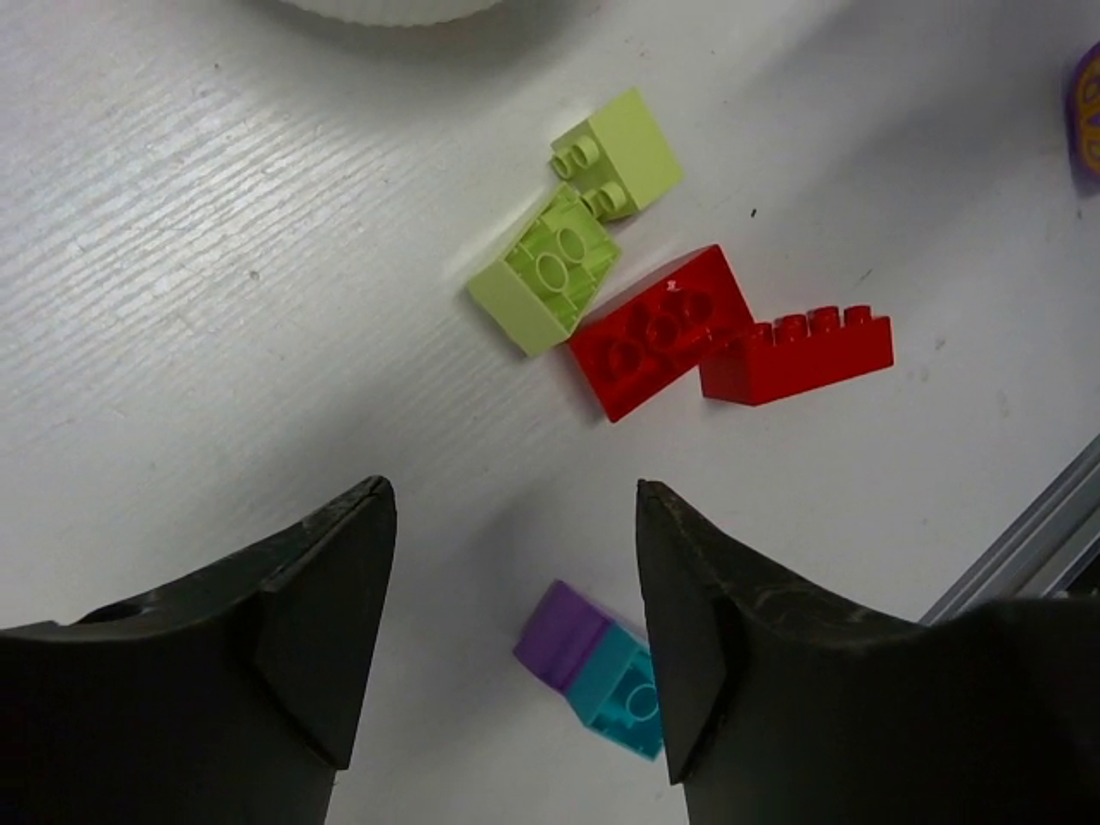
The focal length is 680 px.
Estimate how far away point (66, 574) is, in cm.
19.7
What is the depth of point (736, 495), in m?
0.27
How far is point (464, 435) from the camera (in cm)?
23.1
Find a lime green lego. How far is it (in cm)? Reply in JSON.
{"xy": [616, 155], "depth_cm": 20.2}
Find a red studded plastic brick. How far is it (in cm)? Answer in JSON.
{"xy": [659, 336], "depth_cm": 22.9}
